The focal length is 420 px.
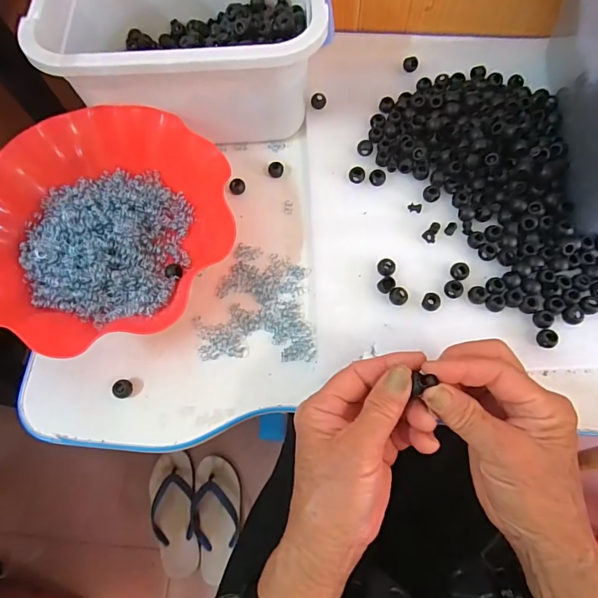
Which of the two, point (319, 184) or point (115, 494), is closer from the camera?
point (319, 184)

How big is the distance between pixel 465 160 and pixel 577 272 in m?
0.14

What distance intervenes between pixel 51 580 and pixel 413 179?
109.9cm

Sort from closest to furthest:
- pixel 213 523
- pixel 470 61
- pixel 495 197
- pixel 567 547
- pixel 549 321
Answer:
pixel 567 547 < pixel 549 321 < pixel 495 197 < pixel 470 61 < pixel 213 523

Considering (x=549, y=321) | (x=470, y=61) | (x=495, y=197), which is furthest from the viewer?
(x=470, y=61)

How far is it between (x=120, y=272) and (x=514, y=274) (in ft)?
1.14

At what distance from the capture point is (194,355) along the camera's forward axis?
0.37 metres

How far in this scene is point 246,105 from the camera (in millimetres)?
428

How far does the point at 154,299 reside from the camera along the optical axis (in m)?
0.36

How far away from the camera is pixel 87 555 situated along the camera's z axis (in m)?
0.92

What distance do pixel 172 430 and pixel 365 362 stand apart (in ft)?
0.57

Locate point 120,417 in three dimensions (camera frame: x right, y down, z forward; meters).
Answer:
(-0.150, 0.099, 0.353)

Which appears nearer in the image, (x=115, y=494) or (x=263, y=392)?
(x=263, y=392)

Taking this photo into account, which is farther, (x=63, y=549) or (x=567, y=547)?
(x=63, y=549)

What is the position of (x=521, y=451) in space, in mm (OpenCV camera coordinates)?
(128, 88, 242)

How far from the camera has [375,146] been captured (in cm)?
42.2

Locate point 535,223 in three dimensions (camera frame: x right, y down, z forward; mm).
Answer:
(208, -67, 370)

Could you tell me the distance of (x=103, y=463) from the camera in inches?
38.51

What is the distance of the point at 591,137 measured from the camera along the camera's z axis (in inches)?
13.76

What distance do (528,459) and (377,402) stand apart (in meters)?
0.09

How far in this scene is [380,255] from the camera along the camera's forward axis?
0.39 metres

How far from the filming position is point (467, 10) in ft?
1.56

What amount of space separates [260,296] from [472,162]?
23.3cm
